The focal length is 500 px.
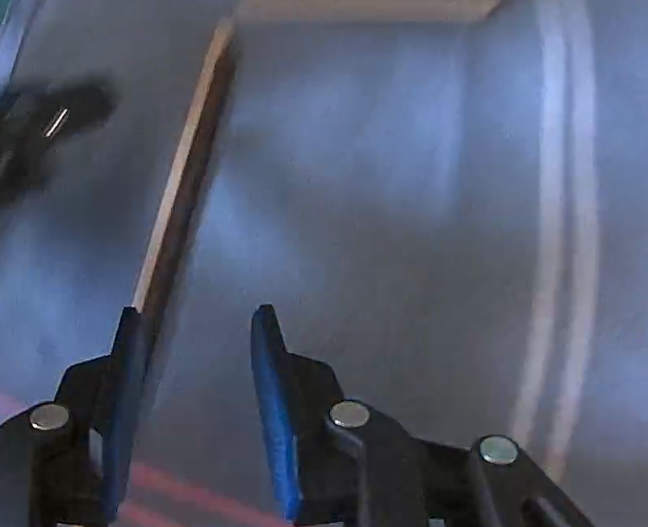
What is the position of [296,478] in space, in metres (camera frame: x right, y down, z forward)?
(-0.003, 0.034, 0.074)

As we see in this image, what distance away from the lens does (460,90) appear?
0.610 feet

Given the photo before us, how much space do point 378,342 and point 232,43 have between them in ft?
0.52

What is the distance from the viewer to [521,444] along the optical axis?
13.1 centimetres

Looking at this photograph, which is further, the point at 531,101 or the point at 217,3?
the point at 217,3

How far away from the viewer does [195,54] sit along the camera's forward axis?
220 millimetres

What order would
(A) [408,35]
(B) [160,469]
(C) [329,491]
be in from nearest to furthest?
(C) [329,491], (B) [160,469], (A) [408,35]

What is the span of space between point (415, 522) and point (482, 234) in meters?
0.11

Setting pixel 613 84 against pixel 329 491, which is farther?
pixel 613 84

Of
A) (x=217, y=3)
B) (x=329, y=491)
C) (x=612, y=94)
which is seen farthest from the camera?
(x=217, y=3)

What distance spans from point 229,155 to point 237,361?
0.08 m

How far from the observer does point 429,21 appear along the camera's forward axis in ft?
0.68

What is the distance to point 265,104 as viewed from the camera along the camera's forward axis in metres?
0.20

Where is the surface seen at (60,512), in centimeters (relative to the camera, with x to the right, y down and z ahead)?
(-3.8, 4.1, 6.3)

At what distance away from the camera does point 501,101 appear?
18.0 cm

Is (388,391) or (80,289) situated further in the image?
(80,289)

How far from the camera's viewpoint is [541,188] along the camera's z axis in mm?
163

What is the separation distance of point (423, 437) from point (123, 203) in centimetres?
14.4

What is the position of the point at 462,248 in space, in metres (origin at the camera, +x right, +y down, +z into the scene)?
(0.046, -0.004, 0.160)

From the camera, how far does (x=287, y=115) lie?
0.20 m

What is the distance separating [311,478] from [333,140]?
13.8 cm

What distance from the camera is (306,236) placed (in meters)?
0.17

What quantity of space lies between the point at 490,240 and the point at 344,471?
0.343ft
